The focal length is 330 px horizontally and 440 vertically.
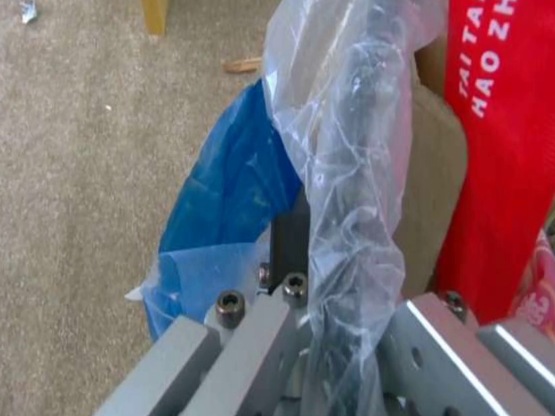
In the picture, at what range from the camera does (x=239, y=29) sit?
530mm

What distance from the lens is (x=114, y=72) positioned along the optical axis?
0.47m

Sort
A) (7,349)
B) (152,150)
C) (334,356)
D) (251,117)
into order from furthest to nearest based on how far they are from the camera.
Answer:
(152,150) → (7,349) → (251,117) → (334,356)

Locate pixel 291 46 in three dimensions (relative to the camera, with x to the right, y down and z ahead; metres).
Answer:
(0.006, -0.052, 0.139)

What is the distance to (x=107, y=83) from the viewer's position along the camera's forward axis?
466 millimetres

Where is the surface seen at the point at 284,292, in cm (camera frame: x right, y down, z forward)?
(0.2, 1.9, 10.0)

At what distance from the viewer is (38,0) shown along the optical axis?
0.49 m

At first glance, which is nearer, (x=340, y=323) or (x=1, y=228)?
(x=340, y=323)

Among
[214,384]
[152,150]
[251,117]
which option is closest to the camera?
[214,384]

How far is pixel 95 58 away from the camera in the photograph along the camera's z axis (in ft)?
1.56

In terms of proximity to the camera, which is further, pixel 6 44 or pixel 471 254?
pixel 6 44

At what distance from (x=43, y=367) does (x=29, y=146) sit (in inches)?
8.36

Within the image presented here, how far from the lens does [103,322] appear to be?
373 mm

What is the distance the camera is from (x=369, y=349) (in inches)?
3.43

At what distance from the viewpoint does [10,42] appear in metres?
0.47

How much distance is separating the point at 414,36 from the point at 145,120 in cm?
42.1

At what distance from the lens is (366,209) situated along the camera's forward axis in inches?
3.78

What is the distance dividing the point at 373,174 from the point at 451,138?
35 mm

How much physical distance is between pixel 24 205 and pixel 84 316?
134 millimetres

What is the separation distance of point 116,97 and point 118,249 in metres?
0.17

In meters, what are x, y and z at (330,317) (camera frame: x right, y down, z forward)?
(0.015, 0.023, 0.092)

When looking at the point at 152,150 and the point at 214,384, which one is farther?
the point at 152,150

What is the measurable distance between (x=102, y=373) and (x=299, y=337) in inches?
13.59
